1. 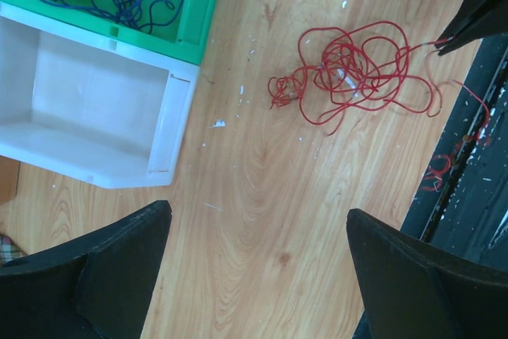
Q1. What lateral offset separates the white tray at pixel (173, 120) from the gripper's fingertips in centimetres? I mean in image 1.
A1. Left: 8 centimetres

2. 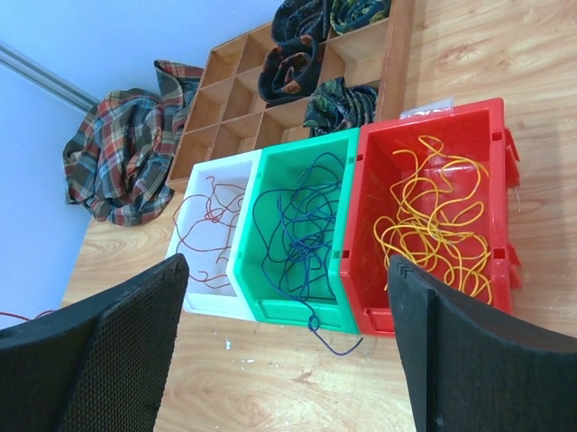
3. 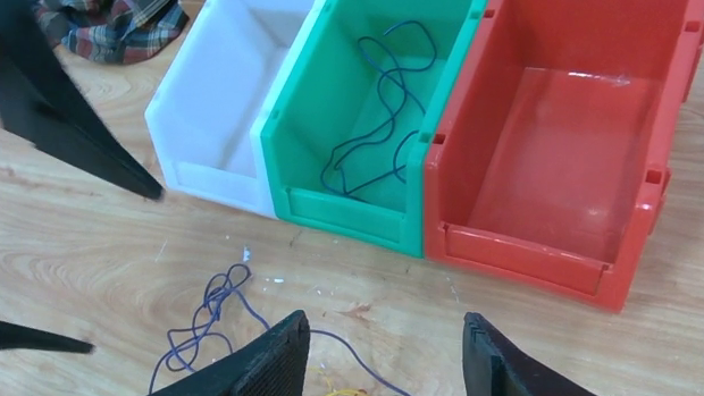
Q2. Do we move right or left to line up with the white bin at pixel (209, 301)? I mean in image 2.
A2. Left

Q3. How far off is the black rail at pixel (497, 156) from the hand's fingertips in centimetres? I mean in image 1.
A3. Around 31 centimetres

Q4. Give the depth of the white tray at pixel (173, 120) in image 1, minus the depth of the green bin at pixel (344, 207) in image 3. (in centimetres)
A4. -4 centimetres

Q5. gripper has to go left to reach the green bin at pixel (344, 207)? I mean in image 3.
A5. Yes

